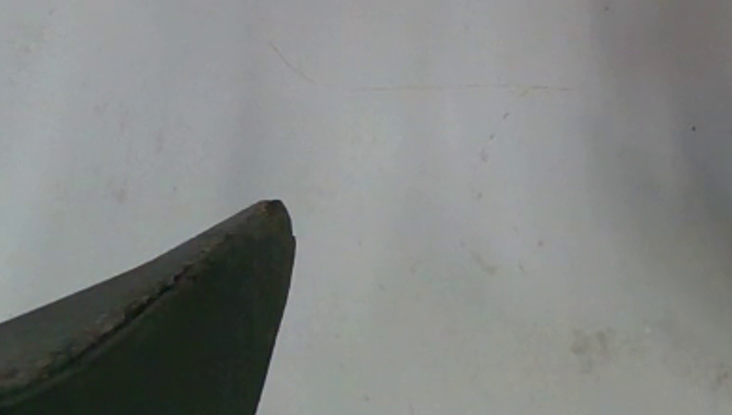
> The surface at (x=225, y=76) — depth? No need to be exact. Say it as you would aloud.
seventeen inches
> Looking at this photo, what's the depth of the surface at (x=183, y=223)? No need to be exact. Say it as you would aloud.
sixteen inches
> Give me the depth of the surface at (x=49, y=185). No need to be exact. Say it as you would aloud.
sixteen inches
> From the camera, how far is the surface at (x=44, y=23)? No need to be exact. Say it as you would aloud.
seventeen inches
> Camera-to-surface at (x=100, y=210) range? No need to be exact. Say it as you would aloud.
sixteen inches
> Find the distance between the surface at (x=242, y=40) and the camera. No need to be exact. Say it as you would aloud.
seventeen inches
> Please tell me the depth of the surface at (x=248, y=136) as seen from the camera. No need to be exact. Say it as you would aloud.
sixteen inches
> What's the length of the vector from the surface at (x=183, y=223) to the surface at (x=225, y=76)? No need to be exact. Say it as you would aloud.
three inches
